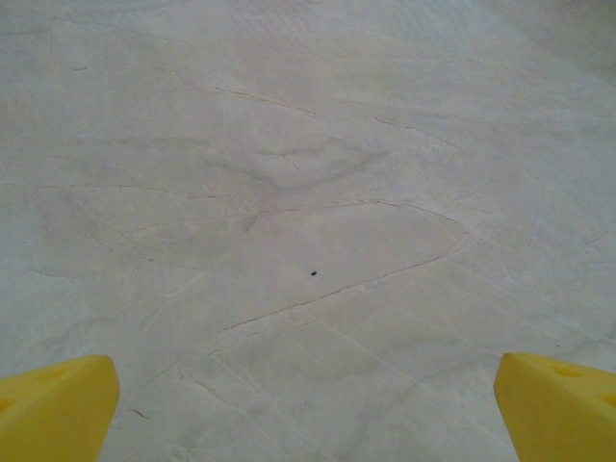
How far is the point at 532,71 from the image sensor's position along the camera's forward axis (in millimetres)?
253

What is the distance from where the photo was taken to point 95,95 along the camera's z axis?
23.4 centimetres

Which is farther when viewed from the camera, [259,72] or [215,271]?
[259,72]

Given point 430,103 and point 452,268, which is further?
point 430,103

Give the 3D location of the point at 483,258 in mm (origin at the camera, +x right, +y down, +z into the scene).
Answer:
(81, 12, 168)

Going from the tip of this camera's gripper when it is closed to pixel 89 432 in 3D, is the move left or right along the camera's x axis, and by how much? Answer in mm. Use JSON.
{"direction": "left", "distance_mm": 48}

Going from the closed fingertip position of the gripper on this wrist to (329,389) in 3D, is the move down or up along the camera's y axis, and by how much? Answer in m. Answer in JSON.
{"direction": "down", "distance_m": 0.021}

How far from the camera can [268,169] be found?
0.651ft

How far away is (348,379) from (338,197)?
8.7 centimetres

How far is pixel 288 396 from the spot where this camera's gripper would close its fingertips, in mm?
48

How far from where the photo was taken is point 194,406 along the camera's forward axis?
13.1 centimetres

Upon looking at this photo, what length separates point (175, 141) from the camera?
21.1 cm

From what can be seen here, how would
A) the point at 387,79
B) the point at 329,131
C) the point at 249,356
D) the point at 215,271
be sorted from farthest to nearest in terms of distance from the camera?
the point at 387,79 > the point at 329,131 > the point at 215,271 > the point at 249,356

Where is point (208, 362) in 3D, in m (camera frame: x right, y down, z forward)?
(-0.035, 0.048, 0.140)

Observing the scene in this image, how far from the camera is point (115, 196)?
18.6cm

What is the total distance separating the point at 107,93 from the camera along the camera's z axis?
0.23 metres

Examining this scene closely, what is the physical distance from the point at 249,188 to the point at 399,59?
0.15 m

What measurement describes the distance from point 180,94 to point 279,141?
77 millimetres

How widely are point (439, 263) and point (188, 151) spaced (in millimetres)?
141

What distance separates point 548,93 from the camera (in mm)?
239

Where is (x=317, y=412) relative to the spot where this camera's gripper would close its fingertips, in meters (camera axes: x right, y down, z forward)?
(0.004, 0.028, 0.038)

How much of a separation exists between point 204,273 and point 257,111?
0.11 m

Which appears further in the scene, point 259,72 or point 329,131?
point 259,72

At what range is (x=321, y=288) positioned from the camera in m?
0.16

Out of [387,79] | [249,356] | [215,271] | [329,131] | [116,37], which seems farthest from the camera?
[116,37]

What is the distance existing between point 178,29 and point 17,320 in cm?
23.2

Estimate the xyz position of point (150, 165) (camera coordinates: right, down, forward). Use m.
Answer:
(-0.080, -0.036, 0.199)
